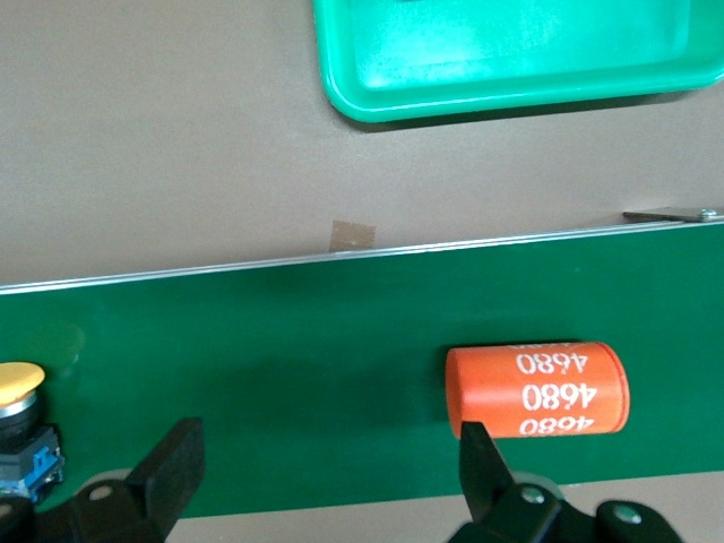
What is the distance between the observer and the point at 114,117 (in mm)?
284

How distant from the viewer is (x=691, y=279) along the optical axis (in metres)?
0.236

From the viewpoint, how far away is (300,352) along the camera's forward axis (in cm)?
24.2

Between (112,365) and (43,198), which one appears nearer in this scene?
(112,365)

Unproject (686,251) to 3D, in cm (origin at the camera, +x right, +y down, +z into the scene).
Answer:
(17.3, -1.2, 23.3)

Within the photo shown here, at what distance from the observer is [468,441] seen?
135mm

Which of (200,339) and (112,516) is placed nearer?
(112,516)

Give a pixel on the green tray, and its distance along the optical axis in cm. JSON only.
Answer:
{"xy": [509, 68], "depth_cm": 27.8}

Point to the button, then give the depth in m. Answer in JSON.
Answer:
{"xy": [20, 422], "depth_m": 0.231}

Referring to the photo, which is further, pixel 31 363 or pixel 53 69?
pixel 53 69

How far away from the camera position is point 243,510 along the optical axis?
0.260 metres

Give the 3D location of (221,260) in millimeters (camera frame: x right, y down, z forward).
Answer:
(-100, -9, 304)

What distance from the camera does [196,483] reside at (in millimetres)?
144

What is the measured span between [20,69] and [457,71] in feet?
0.917

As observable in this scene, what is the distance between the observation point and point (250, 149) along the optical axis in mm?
289

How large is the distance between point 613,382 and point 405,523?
0.716 feet

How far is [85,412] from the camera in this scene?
24.8 cm

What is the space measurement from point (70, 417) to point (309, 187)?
0.198 meters

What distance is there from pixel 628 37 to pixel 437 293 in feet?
0.685
